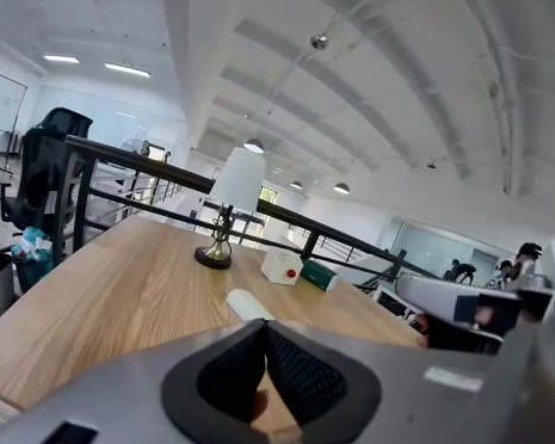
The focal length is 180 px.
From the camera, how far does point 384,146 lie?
4400mm

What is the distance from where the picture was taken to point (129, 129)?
3706 millimetres

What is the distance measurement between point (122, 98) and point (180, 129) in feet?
6.290

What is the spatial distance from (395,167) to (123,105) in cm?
809.9

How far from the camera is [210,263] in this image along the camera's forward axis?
1.756 feet

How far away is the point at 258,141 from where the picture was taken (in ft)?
13.678

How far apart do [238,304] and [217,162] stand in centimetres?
653.8

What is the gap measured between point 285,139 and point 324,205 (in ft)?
9.690

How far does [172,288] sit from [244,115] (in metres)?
5.915

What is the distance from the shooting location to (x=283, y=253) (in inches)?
26.16

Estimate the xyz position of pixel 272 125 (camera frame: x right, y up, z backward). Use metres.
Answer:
(-0.108, 3.014, -5.313)

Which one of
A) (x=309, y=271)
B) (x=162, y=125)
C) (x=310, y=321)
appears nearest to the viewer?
(x=310, y=321)

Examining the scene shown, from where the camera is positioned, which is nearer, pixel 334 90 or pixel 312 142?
pixel 334 90

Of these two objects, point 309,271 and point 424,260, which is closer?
point 309,271

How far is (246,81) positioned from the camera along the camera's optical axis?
12.252 feet

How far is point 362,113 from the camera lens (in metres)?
3.537

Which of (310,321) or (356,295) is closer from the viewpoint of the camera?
(310,321)

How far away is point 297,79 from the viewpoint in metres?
3.291

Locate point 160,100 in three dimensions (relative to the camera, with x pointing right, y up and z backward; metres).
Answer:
(-3.043, 3.334, -3.771)

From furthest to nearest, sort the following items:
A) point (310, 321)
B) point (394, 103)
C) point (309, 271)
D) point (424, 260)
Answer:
point (424, 260)
point (394, 103)
point (309, 271)
point (310, 321)

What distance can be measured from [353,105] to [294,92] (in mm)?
1368

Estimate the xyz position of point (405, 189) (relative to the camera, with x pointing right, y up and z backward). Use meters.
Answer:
(4.091, 1.077, -5.204)

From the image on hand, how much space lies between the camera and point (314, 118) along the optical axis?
4.432m
